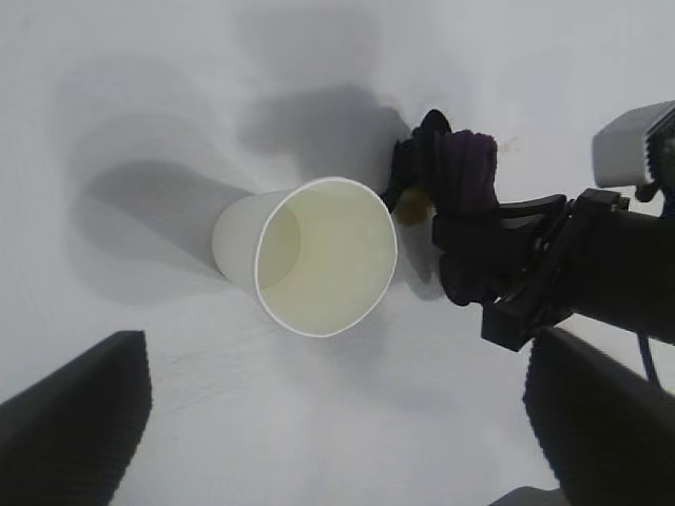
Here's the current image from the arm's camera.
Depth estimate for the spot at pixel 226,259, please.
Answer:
The camera sees the spot at pixel 226,259 at a depth of 24.8 cm.
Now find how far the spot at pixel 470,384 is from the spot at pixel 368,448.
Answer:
The actual distance between the spot at pixel 368,448 and the spot at pixel 470,384 is close to 9.7 cm.
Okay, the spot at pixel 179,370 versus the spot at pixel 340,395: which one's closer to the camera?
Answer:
From the camera's viewpoint, the closer of the spot at pixel 179,370 and the spot at pixel 340,395 is the spot at pixel 179,370.
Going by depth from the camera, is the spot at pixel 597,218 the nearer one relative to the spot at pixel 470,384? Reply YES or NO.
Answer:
YES
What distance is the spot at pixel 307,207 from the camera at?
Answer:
The distance between the lens and the spot at pixel 307,207 is 29.5 cm.
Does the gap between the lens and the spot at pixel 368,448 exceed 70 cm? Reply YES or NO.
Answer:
NO
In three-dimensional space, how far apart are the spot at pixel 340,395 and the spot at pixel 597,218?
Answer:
The distance separating the spot at pixel 340,395 and the spot at pixel 597,218 is roughly 17.9 cm.
